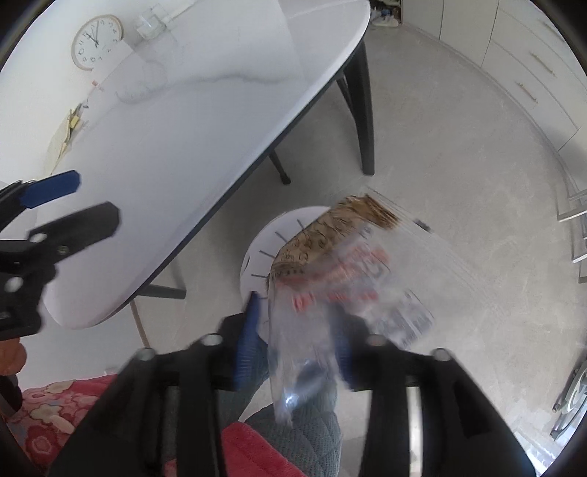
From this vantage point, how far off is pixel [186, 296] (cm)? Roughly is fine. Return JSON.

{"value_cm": 101}

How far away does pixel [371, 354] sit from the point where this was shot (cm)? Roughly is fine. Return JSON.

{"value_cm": 7}

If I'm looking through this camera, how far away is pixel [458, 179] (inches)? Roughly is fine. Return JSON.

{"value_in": 31}

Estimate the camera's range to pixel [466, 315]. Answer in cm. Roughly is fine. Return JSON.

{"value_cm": 68}

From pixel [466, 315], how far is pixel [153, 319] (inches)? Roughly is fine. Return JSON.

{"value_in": 61}

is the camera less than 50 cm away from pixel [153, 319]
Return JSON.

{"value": false}

